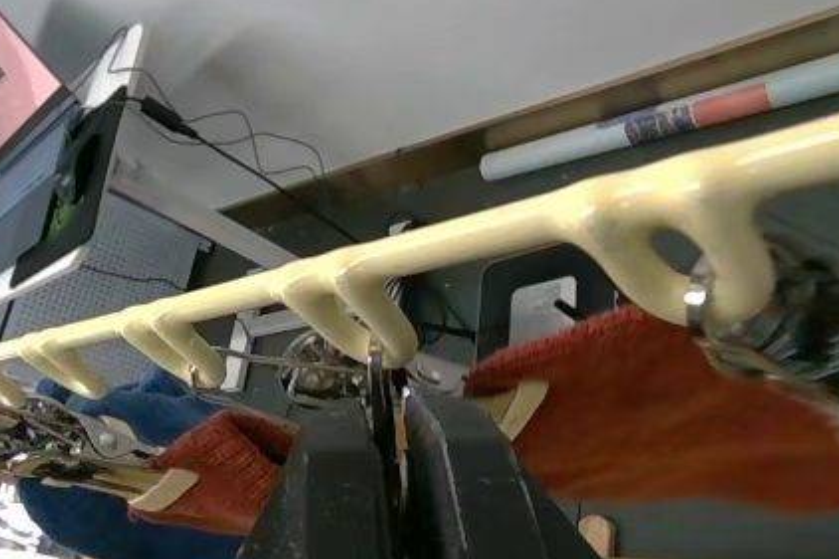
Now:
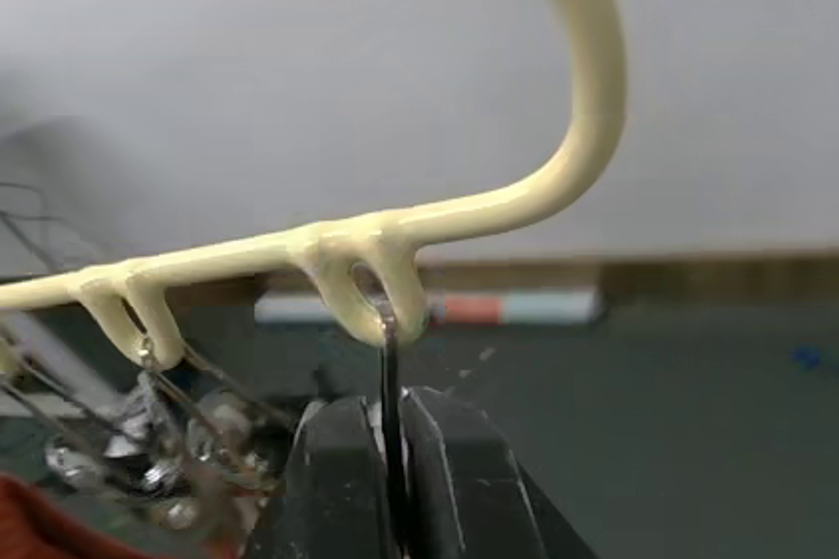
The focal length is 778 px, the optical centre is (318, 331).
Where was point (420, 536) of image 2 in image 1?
on the gripper
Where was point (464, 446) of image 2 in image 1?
on the gripper
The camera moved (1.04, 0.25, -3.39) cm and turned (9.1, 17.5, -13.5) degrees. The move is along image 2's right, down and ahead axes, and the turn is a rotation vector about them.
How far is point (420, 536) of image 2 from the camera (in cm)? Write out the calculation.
Same point in image 1: it moves with the camera, so can't triangulate
Depth: about 7.7 cm
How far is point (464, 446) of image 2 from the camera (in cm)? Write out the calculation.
Same point in image 1: it moves with the camera, so can't triangulate
Depth: about 8.0 cm
